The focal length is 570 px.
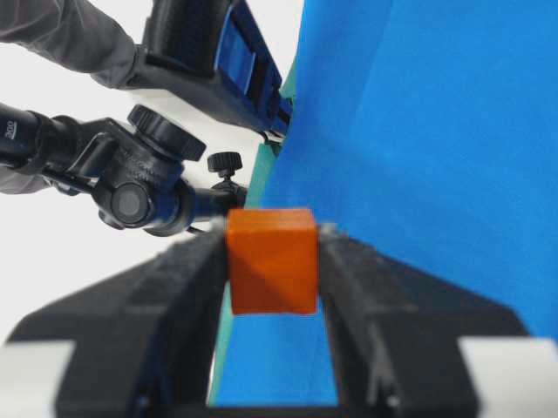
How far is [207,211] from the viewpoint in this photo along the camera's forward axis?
1.166ft

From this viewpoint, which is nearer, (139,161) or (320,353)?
(139,161)

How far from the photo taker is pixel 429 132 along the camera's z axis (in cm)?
40.5

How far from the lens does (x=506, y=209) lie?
39.4 cm

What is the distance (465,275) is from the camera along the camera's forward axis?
0.400m

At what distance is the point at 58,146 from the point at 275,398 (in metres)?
0.247

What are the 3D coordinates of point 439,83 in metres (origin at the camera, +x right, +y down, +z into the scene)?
(0.117, -0.095, 0.403)

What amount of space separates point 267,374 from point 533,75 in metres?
0.287

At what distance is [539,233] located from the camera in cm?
38.9

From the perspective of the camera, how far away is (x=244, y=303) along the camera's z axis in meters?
0.155

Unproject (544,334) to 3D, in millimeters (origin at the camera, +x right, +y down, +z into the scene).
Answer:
(185, 81, 389)

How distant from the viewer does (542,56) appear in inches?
15.27

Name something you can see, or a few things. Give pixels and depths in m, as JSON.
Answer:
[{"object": "small orange cube block", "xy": [272, 259], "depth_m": 0.149}]

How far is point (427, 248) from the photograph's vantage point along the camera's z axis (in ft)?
1.330

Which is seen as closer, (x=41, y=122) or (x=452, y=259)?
(x=41, y=122)

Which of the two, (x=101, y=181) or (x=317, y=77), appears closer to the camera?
(x=101, y=181)

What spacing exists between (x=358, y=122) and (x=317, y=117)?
3.0 centimetres

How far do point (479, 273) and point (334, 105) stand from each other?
15.8 centimetres
